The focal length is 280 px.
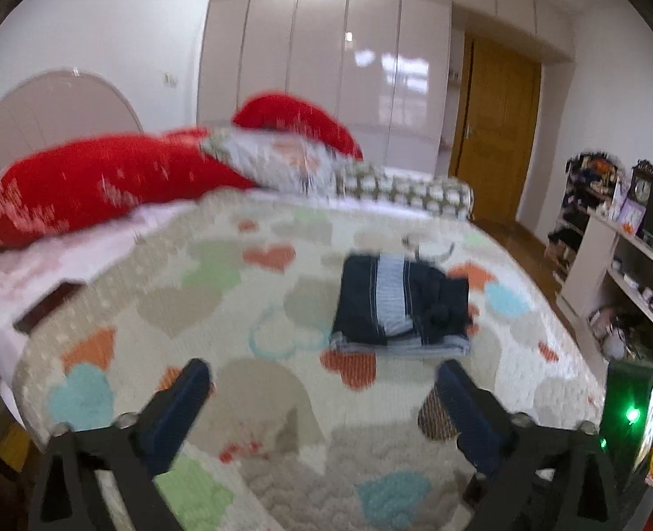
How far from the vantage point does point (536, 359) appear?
0.905ft

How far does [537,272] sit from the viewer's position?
1786 mm

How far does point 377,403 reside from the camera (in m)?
0.229

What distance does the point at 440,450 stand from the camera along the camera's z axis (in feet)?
0.589

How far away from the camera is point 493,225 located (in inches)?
104.33

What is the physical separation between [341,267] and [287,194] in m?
0.416

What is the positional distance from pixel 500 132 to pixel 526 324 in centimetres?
285.1

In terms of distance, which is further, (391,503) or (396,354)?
(396,354)

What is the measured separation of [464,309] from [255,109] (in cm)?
79.7

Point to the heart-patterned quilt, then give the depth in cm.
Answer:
[259,428], 19.5 cm

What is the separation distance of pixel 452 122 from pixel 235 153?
8.052 ft

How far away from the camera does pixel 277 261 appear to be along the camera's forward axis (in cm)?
44.4

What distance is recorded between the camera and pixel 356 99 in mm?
1863

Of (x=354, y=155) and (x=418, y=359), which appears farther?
(x=354, y=155)

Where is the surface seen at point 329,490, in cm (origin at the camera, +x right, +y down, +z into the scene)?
(0.3, 16.6, 15.5)

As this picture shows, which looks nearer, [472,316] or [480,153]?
[472,316]

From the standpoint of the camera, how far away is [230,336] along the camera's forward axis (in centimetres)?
28.9

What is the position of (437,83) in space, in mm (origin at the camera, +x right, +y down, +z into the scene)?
(866, -1443, 1702)
